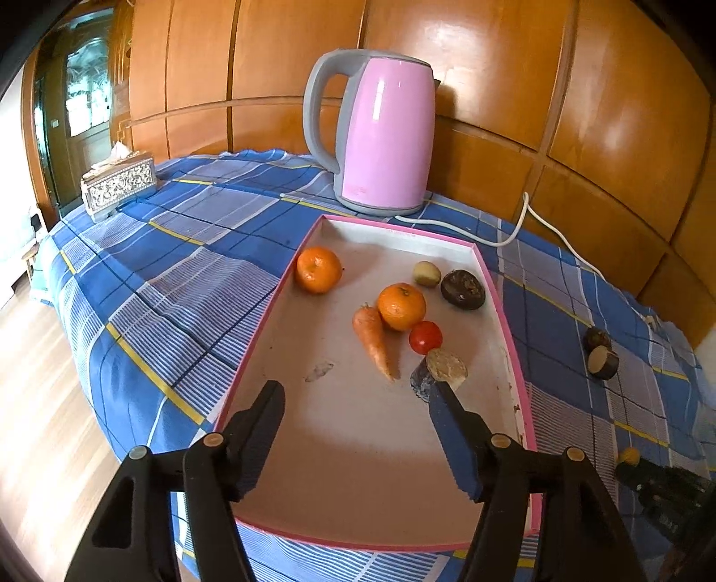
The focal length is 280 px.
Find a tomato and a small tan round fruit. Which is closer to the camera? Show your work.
Tomato: at (426, 336), depth: about 20.0 cm
Small tan round fruit: at (426, 273), depth: about 26.5 cm
Depths: 20.0 < 26.5
Answer: tomato
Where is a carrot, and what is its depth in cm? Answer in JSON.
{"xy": [366, 320], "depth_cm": 20.7}
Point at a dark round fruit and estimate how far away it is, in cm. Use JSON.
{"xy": [461, 288], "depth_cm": 24.9}
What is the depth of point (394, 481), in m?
0.143
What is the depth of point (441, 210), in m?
0.432
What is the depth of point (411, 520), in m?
0.125
